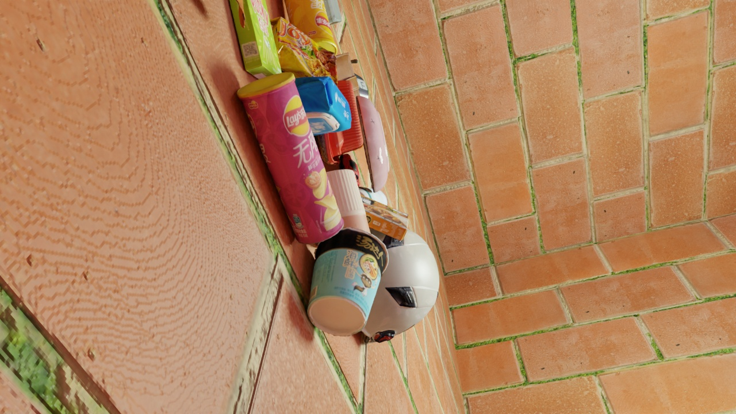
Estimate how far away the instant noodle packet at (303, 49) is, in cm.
82.8
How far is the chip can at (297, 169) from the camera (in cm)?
67.0
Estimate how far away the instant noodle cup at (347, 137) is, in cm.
97.4
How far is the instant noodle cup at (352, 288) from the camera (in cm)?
72.4
